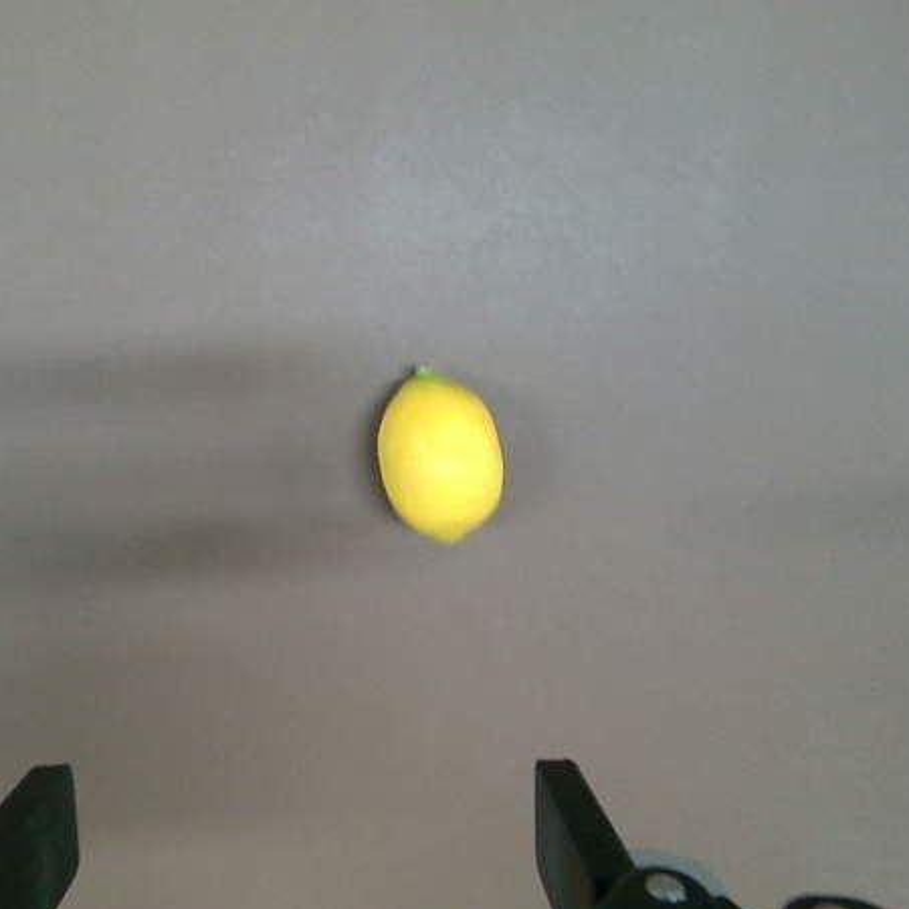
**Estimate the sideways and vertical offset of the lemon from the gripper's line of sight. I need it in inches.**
Right: 2.0 inches and up: 2.3 inches

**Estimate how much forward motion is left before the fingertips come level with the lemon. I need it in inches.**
About 9.2 inches

